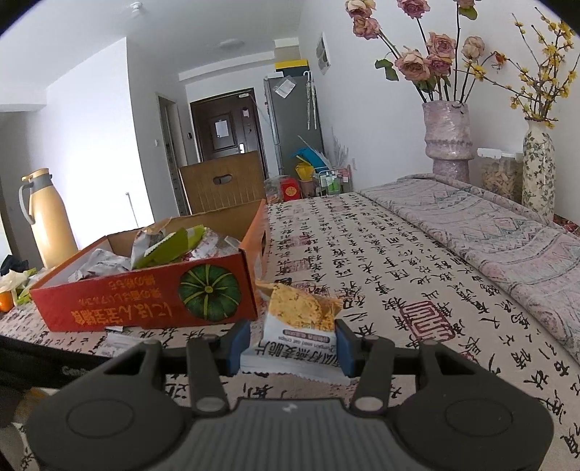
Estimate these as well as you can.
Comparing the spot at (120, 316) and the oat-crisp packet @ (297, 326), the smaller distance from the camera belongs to the oat-crisp packet @ (297, 326).
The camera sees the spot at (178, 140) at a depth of 143.2 in.
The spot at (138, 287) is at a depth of 8.9 in.
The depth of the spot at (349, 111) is 65.6 in.
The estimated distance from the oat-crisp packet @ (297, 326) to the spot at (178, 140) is 172.2 in.
